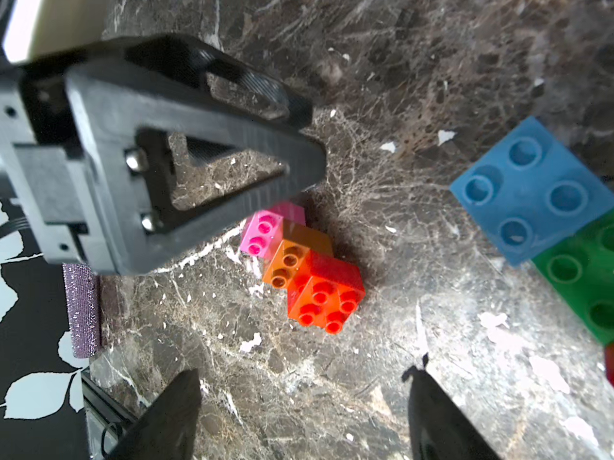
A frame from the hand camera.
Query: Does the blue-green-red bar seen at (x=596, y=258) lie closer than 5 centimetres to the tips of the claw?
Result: No.
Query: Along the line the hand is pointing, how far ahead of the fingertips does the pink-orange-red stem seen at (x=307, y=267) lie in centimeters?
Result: 7.3
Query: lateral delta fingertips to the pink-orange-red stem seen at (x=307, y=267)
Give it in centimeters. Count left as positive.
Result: -0.2
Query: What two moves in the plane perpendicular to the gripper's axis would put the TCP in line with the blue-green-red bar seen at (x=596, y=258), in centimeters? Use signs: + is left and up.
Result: (-9.4, 2.4)
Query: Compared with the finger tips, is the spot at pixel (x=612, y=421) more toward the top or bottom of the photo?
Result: Bottom.
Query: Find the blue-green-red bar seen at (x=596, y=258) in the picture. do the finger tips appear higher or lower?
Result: Lower.
